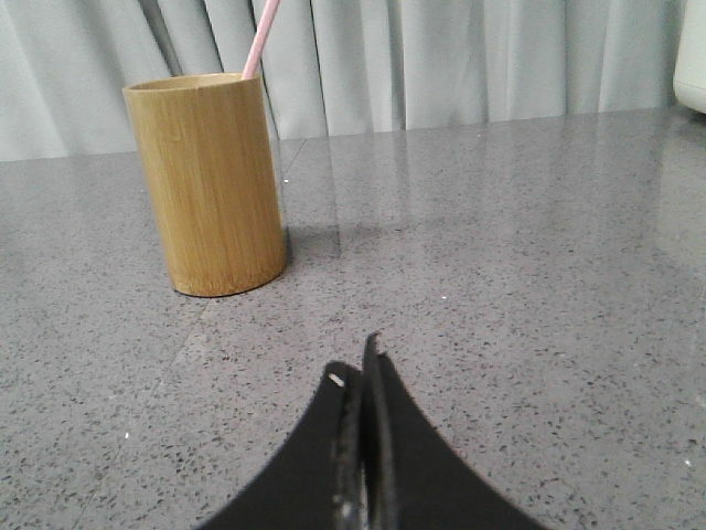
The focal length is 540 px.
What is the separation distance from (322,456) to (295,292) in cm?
27.3

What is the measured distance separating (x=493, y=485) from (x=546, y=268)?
17.9 centimetres

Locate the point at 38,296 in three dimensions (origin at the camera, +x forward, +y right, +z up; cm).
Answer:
(38.1, -21.7, -3.1)

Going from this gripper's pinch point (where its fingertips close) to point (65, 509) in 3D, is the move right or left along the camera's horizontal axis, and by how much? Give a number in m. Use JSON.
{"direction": "left", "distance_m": 0.110}

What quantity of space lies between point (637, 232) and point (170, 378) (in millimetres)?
318

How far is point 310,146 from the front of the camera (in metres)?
0.715

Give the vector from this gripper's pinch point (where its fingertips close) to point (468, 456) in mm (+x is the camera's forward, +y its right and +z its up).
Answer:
(94, 43, -47)

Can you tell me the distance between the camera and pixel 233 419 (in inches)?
9.62

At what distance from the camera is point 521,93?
722 millimetres

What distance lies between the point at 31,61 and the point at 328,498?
2.772 feet

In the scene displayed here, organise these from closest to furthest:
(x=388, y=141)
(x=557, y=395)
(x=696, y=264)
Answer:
1. (x=557, y=395)
2. (x=696, y=264)
3. (x=388, y=141)

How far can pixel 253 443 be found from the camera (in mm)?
229

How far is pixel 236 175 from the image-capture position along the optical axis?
0.326 meters

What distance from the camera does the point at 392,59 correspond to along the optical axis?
0.716m

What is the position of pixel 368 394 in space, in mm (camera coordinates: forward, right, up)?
(96, 3, -25)

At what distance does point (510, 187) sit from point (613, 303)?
21.3cm

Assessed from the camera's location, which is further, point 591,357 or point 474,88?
point 474,88

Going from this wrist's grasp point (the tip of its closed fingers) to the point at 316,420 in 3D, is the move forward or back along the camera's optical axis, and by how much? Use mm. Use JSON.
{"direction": "back", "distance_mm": 29}

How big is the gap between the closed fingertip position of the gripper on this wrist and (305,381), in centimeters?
15.2

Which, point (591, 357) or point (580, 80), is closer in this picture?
point (591, 357)

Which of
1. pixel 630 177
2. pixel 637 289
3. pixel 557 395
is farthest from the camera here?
pixel 630 177

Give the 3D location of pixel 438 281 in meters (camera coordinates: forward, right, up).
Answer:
(0.344, 0.056, -0.018)

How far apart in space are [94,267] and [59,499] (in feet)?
0.774

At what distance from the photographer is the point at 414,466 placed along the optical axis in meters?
0.074

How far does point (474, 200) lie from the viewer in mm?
470

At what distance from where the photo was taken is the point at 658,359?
25.3 cm
